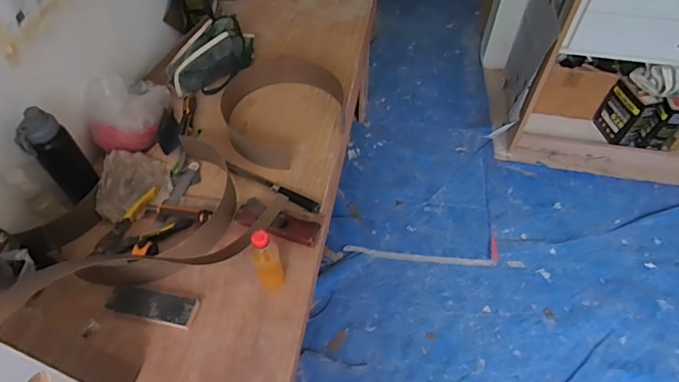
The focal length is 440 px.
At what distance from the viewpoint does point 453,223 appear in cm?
166.8

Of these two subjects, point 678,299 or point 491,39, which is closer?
point 678,299

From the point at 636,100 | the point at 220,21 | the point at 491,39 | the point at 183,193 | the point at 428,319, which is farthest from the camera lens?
the point at 491,39

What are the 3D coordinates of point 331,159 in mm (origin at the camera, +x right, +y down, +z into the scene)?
(-21, -79, 1107)

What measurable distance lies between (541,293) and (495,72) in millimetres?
1164

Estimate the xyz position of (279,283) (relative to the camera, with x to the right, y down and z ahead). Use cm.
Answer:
(-12.2, 18.7, 88.9)

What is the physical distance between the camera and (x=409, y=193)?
1764 millimetres

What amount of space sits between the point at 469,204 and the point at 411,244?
299mm

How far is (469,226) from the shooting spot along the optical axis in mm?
1661

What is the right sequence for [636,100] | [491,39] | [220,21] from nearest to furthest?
1. [220,21]
2. [636,100]
3. [491,39]

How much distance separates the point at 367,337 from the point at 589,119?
130.8 cm

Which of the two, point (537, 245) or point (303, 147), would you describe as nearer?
point (303, 147)

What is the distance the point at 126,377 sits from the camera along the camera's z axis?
0.780 m

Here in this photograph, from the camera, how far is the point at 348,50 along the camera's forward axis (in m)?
1.369

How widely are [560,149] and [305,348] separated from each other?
50.82 inches

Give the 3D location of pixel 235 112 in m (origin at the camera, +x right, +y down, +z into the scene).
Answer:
(-0.290, -0.219, 1.226)

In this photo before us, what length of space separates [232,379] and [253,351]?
58mm

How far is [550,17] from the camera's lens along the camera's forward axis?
1.641 meters

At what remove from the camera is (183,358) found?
0.810m

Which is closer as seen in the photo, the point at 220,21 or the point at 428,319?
the point at 220,21

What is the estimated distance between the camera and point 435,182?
5.894ft

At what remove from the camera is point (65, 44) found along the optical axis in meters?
0.954

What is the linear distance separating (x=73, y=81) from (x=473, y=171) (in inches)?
55.94
